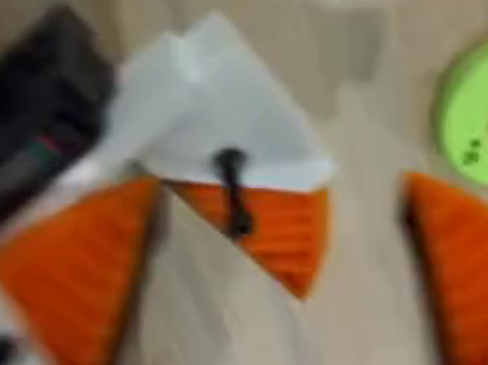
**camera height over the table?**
33.9 centimetres

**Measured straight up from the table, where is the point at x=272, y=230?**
15.8 centimetres

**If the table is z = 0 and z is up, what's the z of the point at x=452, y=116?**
2.0 centimetres

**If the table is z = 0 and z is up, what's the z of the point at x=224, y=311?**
0.0 centimetres

